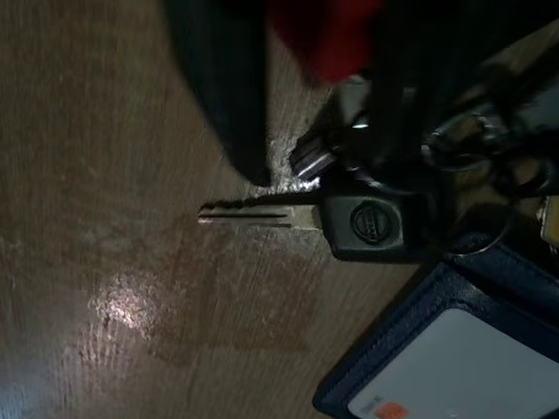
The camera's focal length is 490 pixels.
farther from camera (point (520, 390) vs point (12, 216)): point (12, 216)
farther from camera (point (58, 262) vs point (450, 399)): point (58, 262)
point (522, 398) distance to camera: 0.14 m
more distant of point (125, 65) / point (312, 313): point (312, 313)
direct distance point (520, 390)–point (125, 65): 0.15 m
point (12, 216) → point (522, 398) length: 0.19 m
